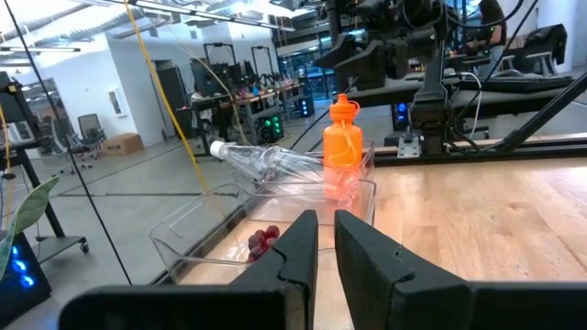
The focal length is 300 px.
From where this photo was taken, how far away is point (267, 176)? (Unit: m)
0.52 meters.
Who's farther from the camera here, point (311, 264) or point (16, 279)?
Point (16, 279).
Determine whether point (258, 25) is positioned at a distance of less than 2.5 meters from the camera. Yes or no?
No.
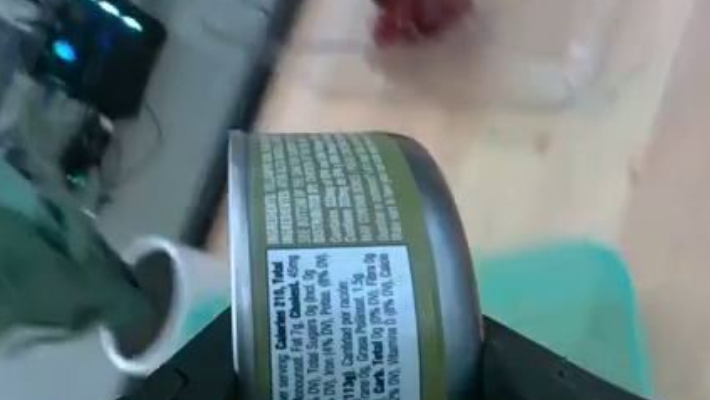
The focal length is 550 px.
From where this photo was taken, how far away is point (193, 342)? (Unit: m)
0.08 meters.
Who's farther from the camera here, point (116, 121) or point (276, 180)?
Point (116, 121).
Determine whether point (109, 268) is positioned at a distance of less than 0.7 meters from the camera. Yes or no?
Yes.
